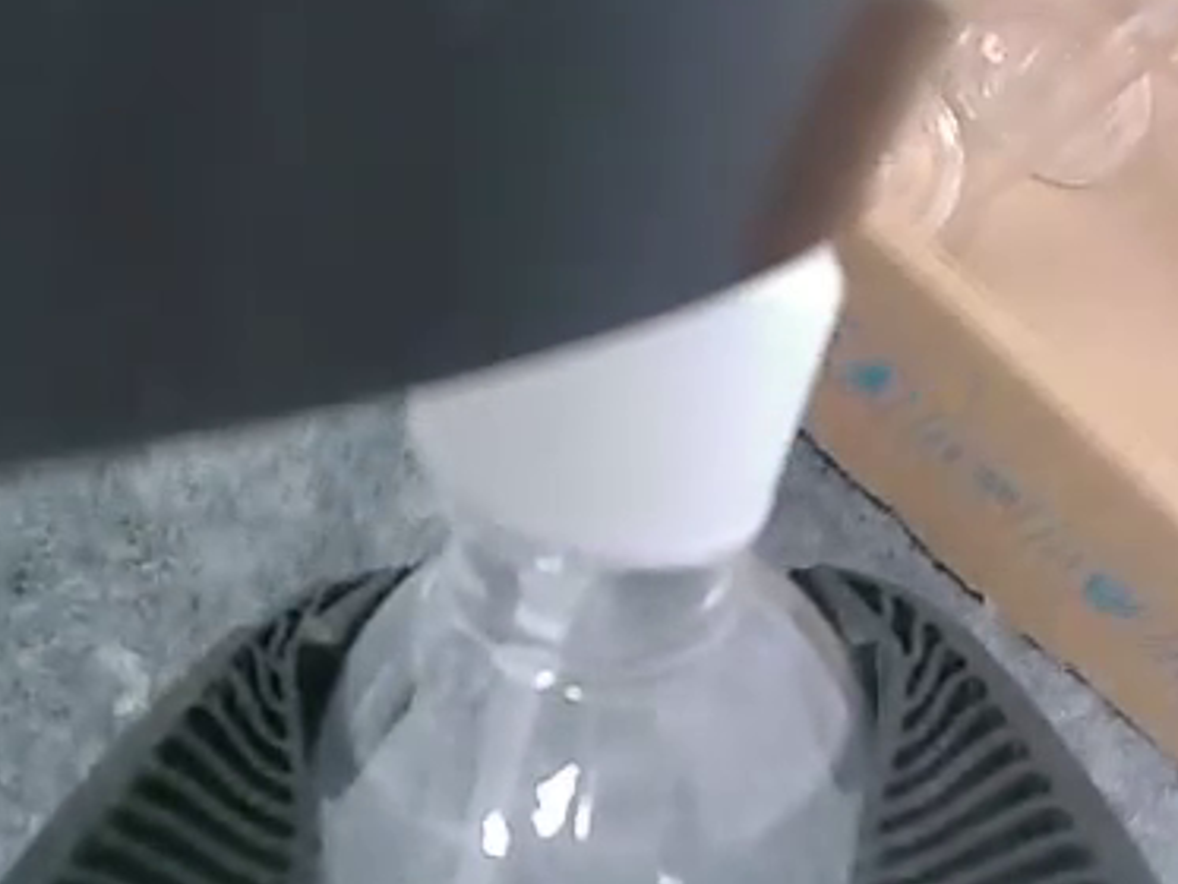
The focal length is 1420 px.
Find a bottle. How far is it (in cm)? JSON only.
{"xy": [598, 721], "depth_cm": 10.8}
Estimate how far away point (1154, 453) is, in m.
0.181
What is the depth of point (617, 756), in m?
0.108
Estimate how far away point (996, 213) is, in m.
0.256
